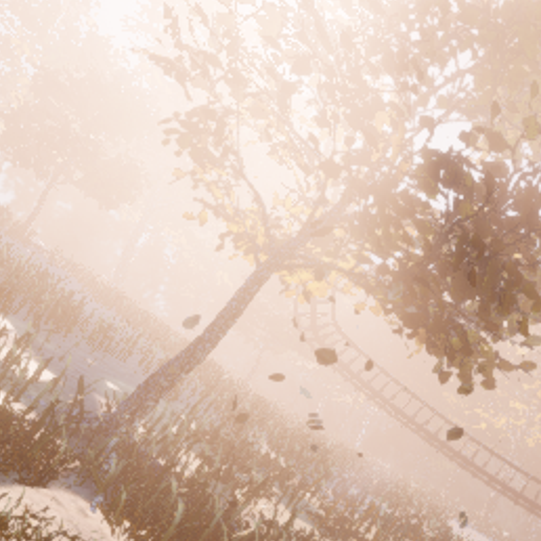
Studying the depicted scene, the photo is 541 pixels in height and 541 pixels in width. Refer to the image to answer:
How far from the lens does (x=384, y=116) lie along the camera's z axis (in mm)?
12190

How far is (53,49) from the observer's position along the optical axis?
54.0 meters

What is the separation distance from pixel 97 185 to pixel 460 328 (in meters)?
34.5

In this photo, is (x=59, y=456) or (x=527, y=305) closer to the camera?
(x=59, y=456)

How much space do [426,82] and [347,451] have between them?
34.6 metres

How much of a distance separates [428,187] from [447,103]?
4.83m

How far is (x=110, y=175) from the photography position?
4419 cm

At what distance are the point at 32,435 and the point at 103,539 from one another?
9.02ft

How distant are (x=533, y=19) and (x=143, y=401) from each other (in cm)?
1194

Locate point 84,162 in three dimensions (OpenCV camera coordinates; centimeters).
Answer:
(-1107, -637, 4417)

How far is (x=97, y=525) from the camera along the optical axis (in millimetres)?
10084

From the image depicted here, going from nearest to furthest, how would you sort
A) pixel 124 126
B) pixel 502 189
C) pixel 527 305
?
pixel 502 189 < pixel 527 305 < pixel 124 126

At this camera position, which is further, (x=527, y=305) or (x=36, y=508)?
(x=527, y=305)

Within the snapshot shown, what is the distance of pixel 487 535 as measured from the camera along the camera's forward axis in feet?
164

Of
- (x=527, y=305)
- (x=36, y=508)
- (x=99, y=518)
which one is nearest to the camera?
(x=36, y=508)

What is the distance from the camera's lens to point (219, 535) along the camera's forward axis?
468 inches

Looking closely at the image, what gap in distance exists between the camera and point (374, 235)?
13135 mm

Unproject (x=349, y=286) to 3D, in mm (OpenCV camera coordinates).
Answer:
(2574, 557, 20914)

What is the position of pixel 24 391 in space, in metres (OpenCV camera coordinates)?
(-4.70, 2.42, 13.54)

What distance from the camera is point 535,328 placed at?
183 feet

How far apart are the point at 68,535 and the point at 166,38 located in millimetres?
56923

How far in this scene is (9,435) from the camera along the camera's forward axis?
34.9ft

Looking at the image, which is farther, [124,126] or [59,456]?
[124,126]
